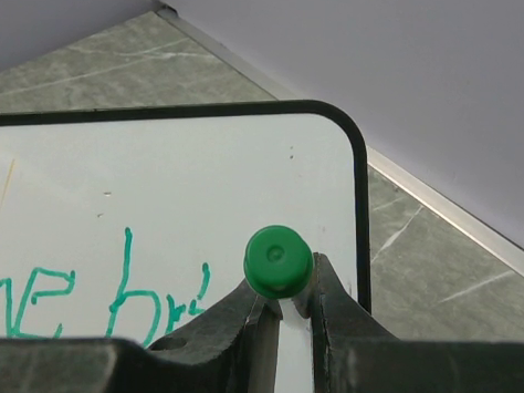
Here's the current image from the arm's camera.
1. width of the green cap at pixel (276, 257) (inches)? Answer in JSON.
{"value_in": 0.6}
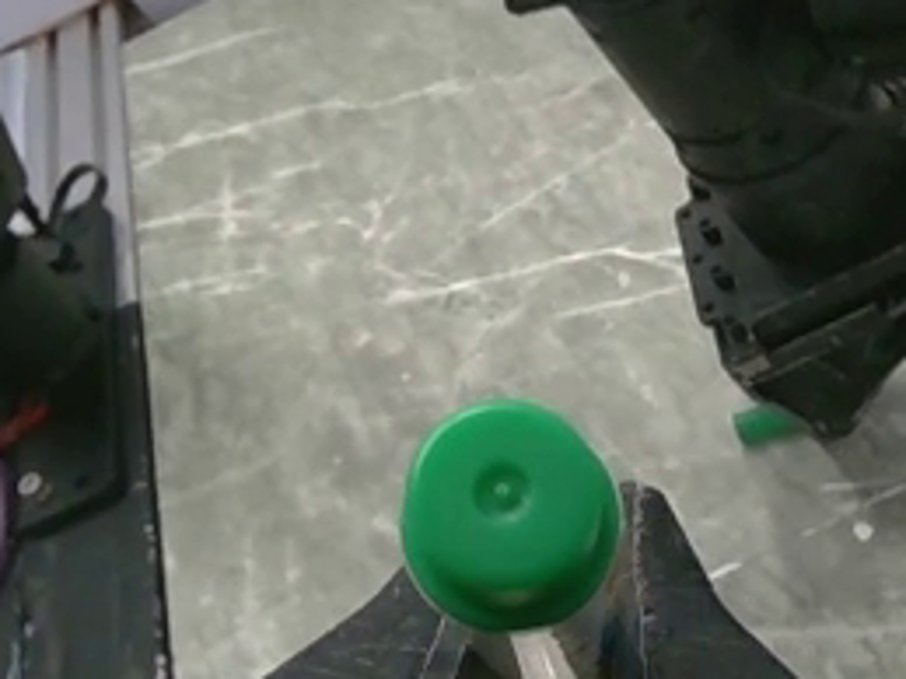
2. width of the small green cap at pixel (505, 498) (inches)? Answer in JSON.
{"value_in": 0.6}
